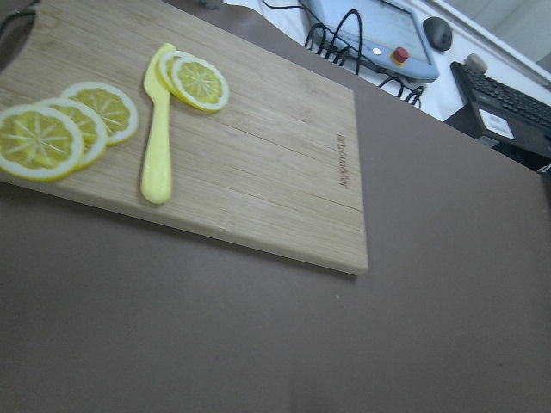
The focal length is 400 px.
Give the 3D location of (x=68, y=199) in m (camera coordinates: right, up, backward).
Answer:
(-0.151, 0.007, -0.291)

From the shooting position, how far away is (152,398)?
0.26 metres

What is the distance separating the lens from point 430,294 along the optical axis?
1.396ft

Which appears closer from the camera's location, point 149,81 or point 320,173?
point 149,81

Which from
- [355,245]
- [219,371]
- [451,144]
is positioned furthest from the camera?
[451,144]

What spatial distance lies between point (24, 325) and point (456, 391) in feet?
1.22

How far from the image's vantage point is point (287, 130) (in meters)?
0.41

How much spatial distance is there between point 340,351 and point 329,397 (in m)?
0.04

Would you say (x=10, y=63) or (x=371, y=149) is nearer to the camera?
(x=10, y=63)

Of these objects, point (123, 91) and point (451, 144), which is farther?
point (451, 144)

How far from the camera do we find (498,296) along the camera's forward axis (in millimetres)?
480

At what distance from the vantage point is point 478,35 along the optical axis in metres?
1.12

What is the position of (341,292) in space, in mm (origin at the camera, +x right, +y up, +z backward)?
(61, -77, -372)

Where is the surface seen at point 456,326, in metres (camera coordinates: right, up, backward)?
(0.191, -0.125, -0.423)

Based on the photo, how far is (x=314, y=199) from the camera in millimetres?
385

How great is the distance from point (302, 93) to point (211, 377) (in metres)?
0.31

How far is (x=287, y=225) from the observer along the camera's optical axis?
357 mm

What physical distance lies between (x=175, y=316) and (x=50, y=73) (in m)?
0.21

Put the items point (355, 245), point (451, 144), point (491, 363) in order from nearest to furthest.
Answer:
1. point (355, 245)
2. point (491, 363)
3. point (451, 144)

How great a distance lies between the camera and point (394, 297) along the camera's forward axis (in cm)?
40.1

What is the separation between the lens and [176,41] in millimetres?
392

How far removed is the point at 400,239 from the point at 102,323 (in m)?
0.31

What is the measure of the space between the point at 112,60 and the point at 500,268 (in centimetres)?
49.7
